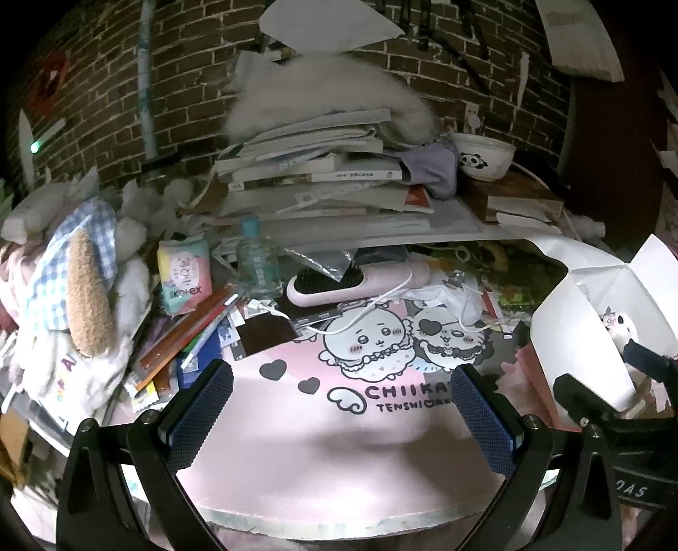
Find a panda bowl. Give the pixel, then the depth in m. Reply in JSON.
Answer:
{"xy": [483, 159], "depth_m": 0.304}

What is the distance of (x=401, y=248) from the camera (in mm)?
360

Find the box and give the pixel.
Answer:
[568,322]

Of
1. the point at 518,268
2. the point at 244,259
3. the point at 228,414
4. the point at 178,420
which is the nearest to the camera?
the point at 178,420

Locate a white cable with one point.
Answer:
(382, 296)

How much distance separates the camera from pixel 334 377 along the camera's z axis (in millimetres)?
259

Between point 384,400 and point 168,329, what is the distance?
10.40 inches

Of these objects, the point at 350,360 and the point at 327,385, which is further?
the point at 350,360

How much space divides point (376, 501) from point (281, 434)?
0.345 feet

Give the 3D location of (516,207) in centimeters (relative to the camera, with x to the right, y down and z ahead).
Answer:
(26.3, -12.0, 30.7)

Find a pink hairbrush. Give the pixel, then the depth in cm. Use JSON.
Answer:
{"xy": [356, 282], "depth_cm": 32.6}

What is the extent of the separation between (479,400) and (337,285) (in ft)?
0.822

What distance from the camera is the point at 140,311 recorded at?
9.10 inches

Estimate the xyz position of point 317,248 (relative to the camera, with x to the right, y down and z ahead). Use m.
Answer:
(-0.027, -0.052, 0.327)

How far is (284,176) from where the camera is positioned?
0.344 metres

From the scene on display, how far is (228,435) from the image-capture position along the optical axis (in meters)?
0.202

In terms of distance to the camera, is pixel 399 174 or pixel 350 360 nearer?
pixel 350 360

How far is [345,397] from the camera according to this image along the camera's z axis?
9.51 inches

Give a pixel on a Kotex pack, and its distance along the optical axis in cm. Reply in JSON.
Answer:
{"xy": [184, 273], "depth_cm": 28.0}

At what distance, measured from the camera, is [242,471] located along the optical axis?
17.8cm

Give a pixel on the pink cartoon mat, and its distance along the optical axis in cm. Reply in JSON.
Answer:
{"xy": [339, 445], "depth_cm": 20.4}

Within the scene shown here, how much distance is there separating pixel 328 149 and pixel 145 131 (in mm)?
502

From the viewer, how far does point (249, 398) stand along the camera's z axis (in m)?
0.235
